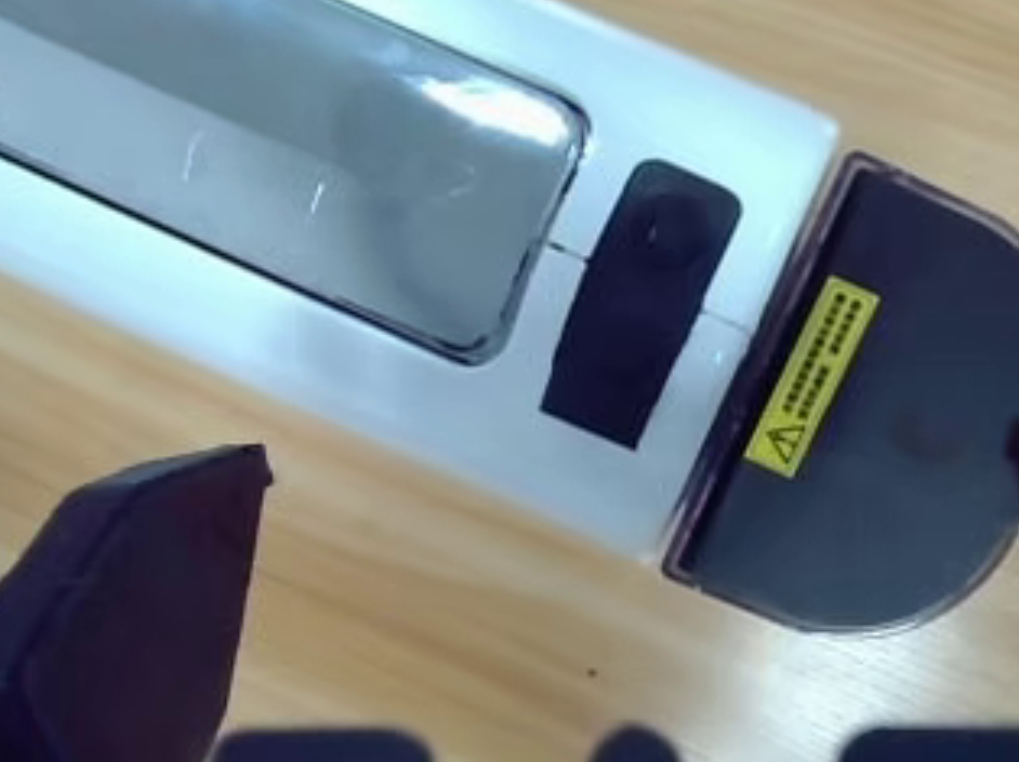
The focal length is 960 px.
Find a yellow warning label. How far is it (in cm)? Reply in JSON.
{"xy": [845, 309], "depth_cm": 21.6}
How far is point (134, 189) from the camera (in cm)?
17.7
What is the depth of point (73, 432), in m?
0.41
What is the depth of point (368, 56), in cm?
17.0
